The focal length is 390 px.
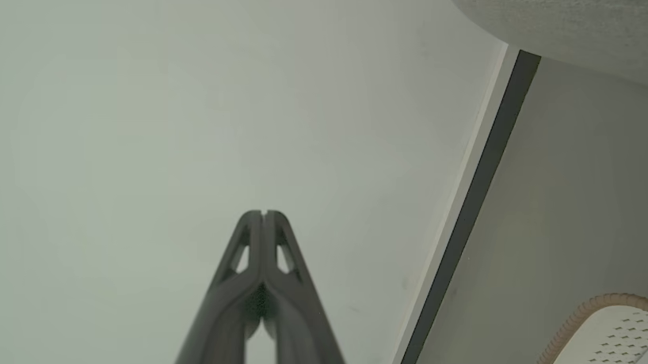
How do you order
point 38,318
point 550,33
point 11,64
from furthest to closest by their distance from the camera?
1. point 38,318
2. point 11,64
3. point 550,33

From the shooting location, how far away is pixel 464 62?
0.666m

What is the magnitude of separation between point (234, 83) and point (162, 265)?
1.281 feet

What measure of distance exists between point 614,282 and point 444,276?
1.182 feet

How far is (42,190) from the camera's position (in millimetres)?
613

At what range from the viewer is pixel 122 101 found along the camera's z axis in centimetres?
57.9

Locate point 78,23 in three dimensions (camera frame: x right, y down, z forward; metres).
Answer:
(-0.354, -0.231, 0.518)

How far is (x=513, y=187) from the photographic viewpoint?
73.1 cm

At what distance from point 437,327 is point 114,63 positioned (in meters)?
0.857

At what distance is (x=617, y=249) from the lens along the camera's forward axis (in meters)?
0.540

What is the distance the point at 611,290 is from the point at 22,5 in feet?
2.926

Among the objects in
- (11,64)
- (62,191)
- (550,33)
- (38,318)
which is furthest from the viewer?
(38,318)

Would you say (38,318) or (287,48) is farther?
(38,318)

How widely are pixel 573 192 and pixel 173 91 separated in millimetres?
622

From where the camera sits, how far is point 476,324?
796 millimetres

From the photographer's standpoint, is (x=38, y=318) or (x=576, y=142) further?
(x=38, y=318)

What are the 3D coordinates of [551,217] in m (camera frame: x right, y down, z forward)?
(0.352, 0.055, 0.649)

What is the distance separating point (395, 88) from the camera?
663 millimetres

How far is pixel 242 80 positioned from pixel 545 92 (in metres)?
0.490

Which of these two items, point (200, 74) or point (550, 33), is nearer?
point (550, 33)

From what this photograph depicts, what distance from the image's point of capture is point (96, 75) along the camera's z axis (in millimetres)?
554

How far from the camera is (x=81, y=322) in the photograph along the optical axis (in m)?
0.754

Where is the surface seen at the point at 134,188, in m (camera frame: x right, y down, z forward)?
(-0.336, 0.011, 0.648)
